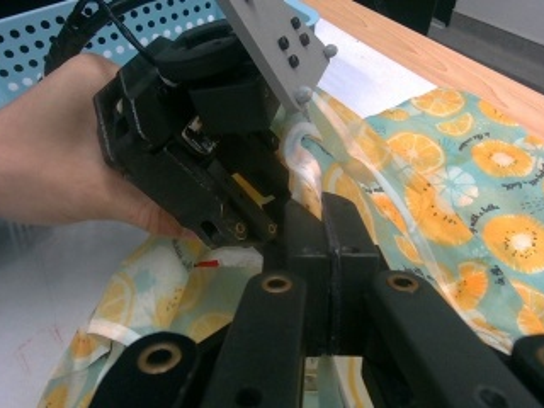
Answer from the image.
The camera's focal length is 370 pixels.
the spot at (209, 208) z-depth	16.2 cm
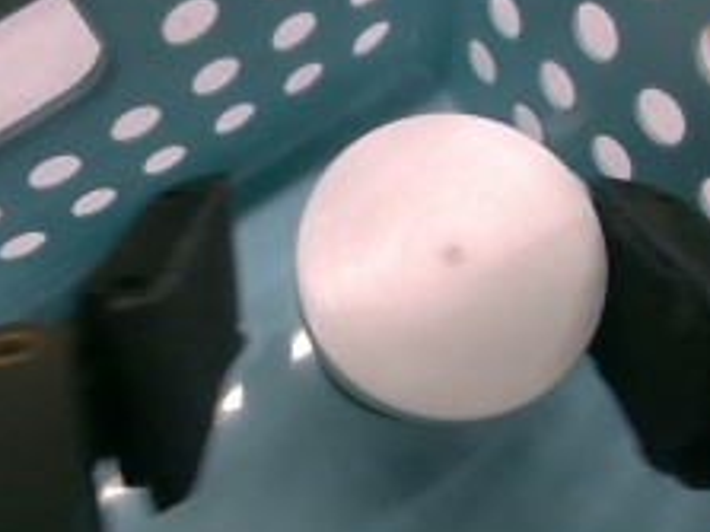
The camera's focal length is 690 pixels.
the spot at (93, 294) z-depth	7.4 cm
